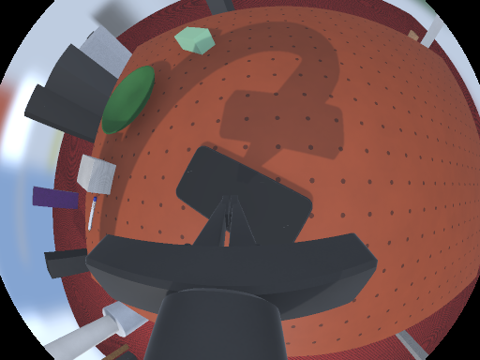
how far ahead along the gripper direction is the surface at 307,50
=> approx. 4.7 inches
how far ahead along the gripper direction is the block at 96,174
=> approx. 2.4 inches
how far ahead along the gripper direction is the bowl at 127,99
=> approx. 6.9 inches
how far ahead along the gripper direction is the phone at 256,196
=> approx. 0.8 inches
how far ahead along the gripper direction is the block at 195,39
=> approx. 5.5 inches
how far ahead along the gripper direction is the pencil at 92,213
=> approx. 2.9 inches
